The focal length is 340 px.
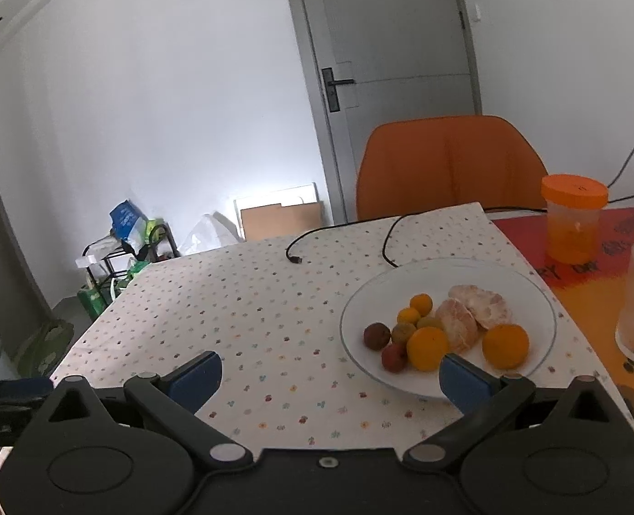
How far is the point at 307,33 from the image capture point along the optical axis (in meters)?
1.431

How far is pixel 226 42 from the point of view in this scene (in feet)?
4.904

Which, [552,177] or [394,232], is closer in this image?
[552,177]

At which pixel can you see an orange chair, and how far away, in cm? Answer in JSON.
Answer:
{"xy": [452, 173], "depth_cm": 76.4}

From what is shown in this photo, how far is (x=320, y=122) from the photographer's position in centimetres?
164.1

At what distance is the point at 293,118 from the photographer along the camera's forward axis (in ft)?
5.463

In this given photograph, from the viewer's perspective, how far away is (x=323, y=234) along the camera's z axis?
61.3 centimetres

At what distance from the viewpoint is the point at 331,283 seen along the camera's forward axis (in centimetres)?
46.1

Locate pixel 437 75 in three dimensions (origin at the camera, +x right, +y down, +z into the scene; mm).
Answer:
(605, -940, 1481)

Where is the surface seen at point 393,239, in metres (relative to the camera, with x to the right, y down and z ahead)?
(0.124, -0.030, 0.542)

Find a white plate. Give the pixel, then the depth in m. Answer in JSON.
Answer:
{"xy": [538, 301], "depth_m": 0.281}

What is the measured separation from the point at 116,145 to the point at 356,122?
1439mm

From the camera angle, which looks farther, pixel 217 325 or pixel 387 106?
pixel 387 106

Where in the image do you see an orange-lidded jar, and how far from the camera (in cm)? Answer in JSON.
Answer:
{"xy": [573, 219], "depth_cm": 34.7}

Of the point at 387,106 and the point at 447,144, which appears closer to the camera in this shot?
the point at 447,144

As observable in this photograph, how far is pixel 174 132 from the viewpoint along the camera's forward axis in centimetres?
172.1

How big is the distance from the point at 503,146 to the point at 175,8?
1.813 meters

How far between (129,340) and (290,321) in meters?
0.250

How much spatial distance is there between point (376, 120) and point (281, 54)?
0.602 m

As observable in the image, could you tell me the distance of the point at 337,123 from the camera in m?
1.641
